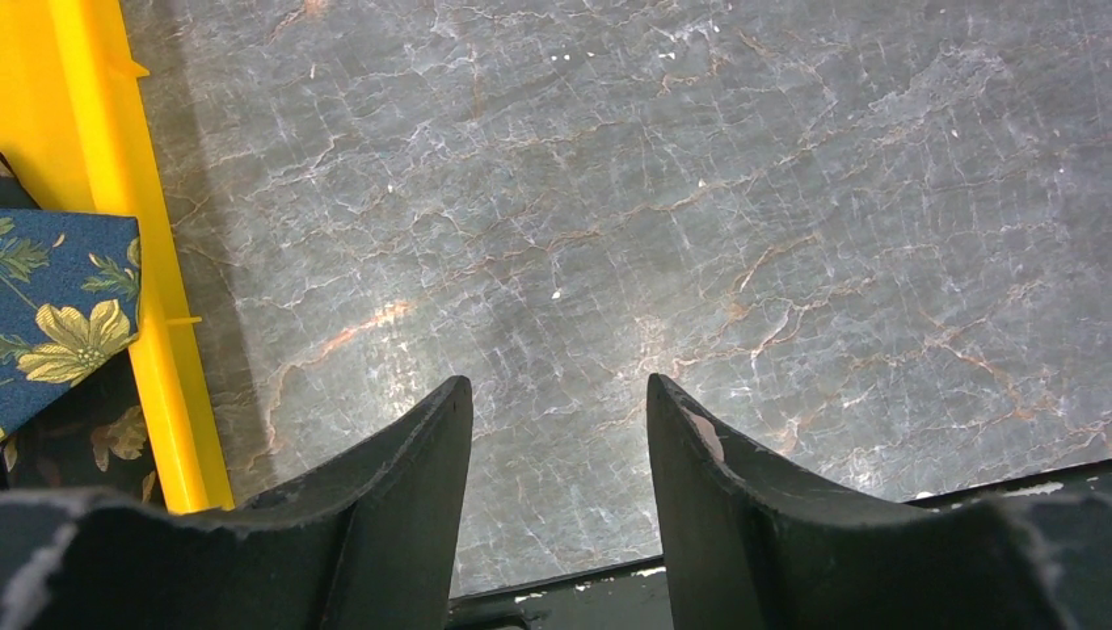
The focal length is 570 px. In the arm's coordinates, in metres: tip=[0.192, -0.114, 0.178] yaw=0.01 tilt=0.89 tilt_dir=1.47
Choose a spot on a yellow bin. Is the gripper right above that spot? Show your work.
Yellow bin: pixel (55, 108)
Where the gripper would land: (521, 351)
Gap right in the picture ≈ -0.230 m
Gap up in the picture ≈ 0.124 m
Picture right, in the arm's axes = (cos(yaw), sin(yaw)) = (cos(0.01), sin(0.01)) = (1.000, 0.010)
Picture up, in the arm's axes = (-sin(yaw), cos(yaw)) = (-0.010, 1.000)
Move = gap right · picture right + gap up · picture up = -0.230 · (1.000, 0.010) + 0.124 · (-0.010, 1.000) = (-0.231, 0.122) m
New position = tip + move = (0.192, -0.114) + (-0.231, 0.122) = (-0.039, 0.008) m
Distance to move = √((-0.231)² + 0.122²) = 0.261 m
Lined up (within 0.02 m)? 0.261 ≥ 0.02, so no
